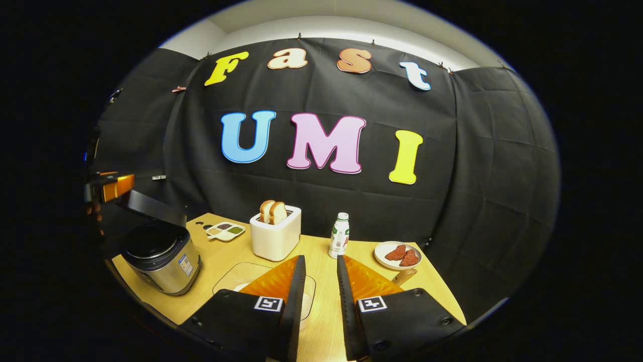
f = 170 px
measured depth of the surface at 249,115 - 719 mm
range to the surface at 186,178 - 673 mm
farther from viewpoint the surface at 268,125 vs the surface at 287,216 - The surface at 268,125
the surface at 202,203 range from camera - 744 mm
depth reading for the surface at 291,196 - 781 mm
distance camera to the surface at 327,116 - 721 mm
Euclidean the surface at 202,203–the surface at 327,116 - 880 mm
the surface at 291,196 to the surface at 268,125 straight line - 427 mm
